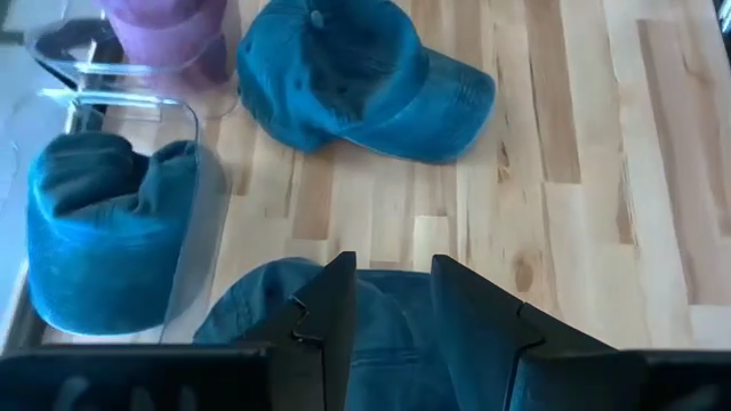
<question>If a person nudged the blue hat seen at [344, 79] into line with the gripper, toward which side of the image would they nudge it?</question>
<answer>Right</answer>
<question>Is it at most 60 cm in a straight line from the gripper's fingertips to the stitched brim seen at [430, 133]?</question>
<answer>Yes</answer>
